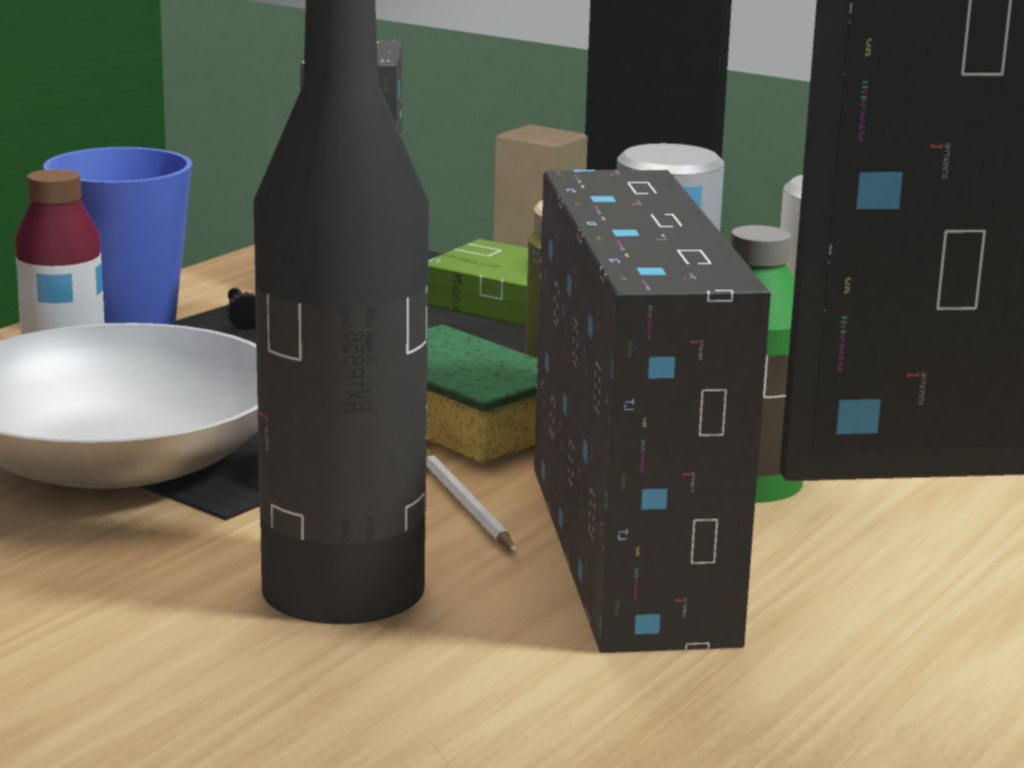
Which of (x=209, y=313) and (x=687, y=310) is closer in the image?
(x=687, y=310)

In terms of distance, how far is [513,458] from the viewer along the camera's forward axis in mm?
1065

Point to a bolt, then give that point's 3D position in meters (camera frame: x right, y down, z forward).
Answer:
(241, 309), at (-0.172, -0.047, 1.243)

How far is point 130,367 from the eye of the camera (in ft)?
3.640

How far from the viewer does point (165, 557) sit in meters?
0.937

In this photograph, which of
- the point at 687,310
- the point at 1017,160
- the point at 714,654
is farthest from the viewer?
the point at 714,654

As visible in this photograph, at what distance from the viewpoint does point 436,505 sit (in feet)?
3.291

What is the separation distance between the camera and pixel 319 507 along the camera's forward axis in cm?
85.7

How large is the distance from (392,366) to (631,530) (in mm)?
125

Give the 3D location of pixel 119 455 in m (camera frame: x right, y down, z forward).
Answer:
(-0.191, 0.035, 0.951)

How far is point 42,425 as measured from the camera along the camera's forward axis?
3.508 ft

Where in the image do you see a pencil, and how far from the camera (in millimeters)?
(468, 501), 992 millimeters

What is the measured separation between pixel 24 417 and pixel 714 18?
122.71 inches

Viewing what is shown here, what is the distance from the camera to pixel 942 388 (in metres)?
0.690

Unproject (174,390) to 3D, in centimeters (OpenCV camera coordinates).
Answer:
(-19.0, 0.4, 110.1)

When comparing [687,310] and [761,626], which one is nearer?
[687,310]

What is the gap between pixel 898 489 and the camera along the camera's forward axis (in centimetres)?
103.8

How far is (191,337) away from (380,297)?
307 millimetres

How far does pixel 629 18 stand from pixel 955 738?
345.0 cm
